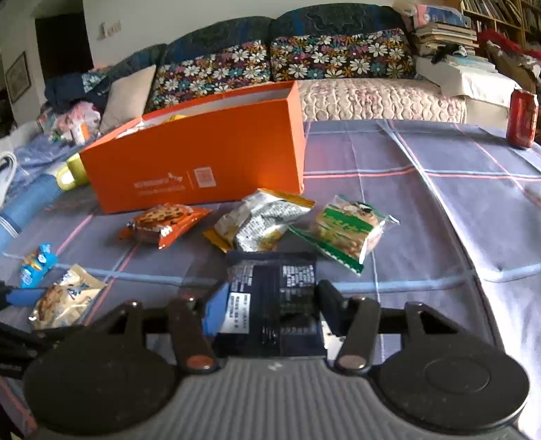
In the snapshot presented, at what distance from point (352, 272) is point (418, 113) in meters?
0.81

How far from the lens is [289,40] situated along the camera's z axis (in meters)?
1.19

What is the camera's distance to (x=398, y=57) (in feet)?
3.31

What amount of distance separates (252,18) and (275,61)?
17.76 inches

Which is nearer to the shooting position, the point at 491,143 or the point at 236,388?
the point at 236,388

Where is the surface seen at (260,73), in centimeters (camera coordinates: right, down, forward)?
(-5.8, -77.3, 122.3)

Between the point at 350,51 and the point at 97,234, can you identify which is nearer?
the point at 97,234

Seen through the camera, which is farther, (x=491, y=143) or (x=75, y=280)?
(x=491, y=143)

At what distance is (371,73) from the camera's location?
1.06 meters

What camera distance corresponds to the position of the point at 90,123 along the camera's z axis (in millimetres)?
1301

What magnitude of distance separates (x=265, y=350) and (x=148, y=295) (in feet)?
0.44

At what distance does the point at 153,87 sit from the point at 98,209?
1359mm

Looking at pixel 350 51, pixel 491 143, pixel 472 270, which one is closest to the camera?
pixel 472 270

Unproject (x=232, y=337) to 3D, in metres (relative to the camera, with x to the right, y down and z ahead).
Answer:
(-0.018, 0.054, 0.111)

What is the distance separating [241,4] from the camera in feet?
4.27

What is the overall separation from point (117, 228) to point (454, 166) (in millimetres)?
453

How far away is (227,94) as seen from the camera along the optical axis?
37.7cm

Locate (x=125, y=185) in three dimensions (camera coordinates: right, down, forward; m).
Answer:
(-0.186, -0.045, 0.294)

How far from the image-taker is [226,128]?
23.8 cm

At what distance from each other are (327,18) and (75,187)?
1.50m

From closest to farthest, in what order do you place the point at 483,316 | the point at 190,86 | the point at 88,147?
the point at 483,316
the point at 88,147
the point at 190,86

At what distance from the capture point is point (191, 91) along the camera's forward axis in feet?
4.18

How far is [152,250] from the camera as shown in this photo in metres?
0.24
